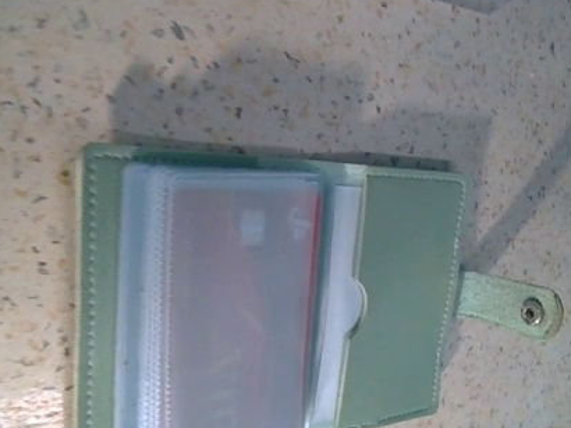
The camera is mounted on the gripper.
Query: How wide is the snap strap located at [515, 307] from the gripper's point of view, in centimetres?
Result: 2.0 centimetres
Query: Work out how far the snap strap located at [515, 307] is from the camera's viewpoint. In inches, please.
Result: 8.6 inches
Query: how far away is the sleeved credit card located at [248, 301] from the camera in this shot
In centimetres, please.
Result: 16.7 centimetres
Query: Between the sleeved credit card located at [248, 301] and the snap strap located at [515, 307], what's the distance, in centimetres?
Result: 12.1 centimetres
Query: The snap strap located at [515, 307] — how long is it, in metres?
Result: 0.045 metres
